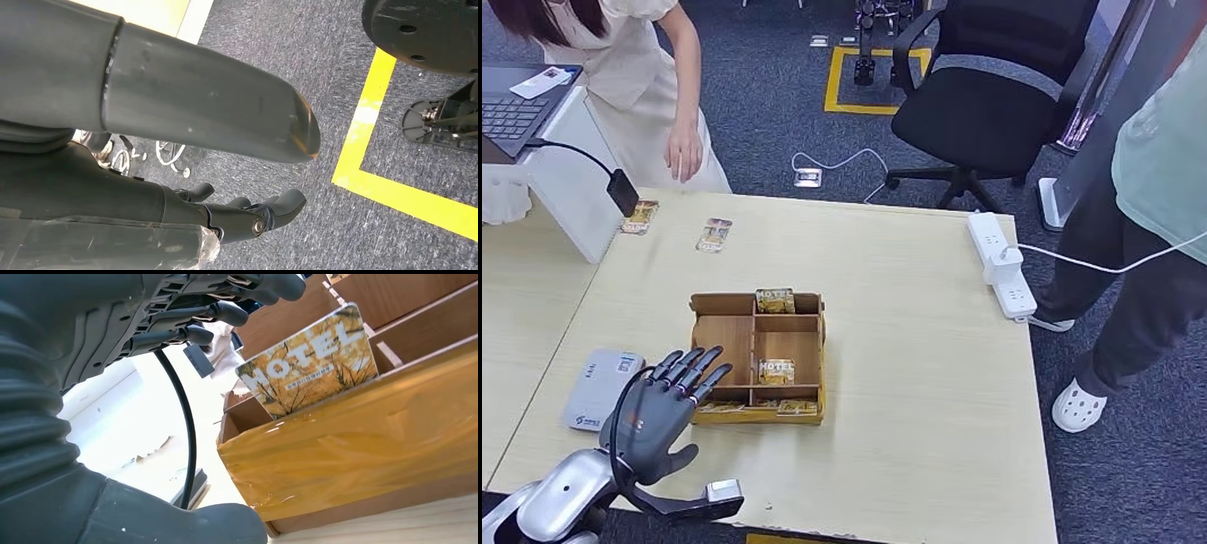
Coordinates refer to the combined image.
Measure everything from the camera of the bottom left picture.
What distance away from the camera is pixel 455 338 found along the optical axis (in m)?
0.12

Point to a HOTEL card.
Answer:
[309,361]
